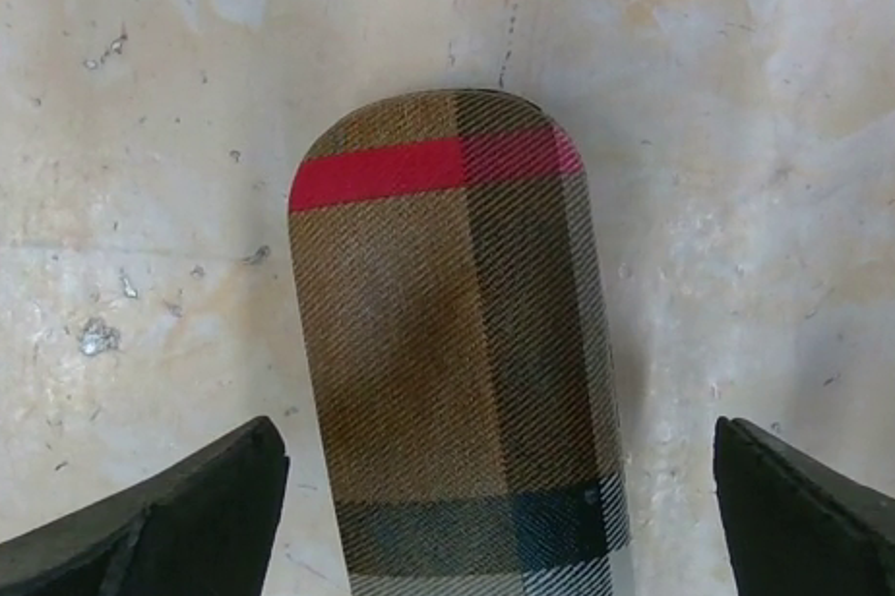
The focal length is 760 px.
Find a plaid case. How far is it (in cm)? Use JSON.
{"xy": [444, 355], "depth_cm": 14.1}
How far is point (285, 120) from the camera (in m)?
0.168
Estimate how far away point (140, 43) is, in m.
0.163
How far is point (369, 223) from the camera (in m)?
0.141
